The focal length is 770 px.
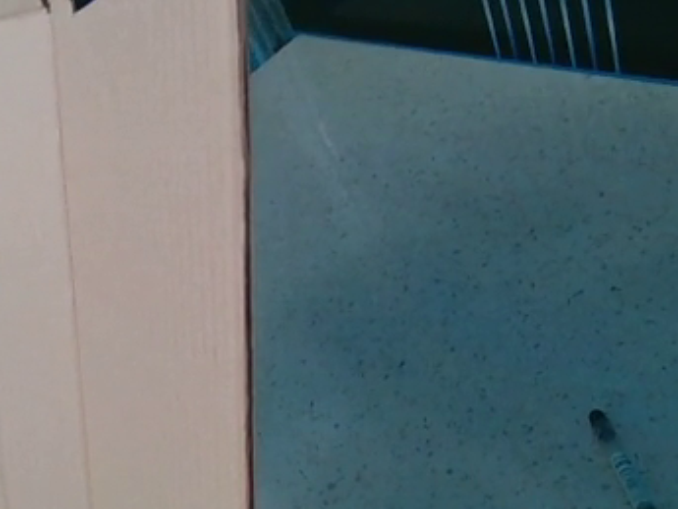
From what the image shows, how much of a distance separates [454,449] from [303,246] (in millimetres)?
220

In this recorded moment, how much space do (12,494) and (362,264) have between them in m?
0.36

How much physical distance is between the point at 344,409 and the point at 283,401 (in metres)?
0.04

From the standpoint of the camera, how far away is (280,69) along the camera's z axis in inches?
31.81

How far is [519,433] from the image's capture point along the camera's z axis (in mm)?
388

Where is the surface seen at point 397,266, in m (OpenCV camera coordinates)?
(0.037, 0.008, 0.515)

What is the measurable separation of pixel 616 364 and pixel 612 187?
0.448ft

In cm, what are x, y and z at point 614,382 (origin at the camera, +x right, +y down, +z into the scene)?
(13.3, 6.3, 39.1)

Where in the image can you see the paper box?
[99, 268]

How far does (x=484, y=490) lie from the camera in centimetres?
37.1

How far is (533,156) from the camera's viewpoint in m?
0.54

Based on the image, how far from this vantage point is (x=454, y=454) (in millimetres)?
392

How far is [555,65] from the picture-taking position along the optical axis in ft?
2.08

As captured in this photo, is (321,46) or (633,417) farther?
(321,46)

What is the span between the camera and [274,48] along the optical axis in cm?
88.8

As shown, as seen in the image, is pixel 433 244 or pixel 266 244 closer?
pixel 433 244

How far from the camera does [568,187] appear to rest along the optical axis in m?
0.51

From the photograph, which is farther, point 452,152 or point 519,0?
point 519,0
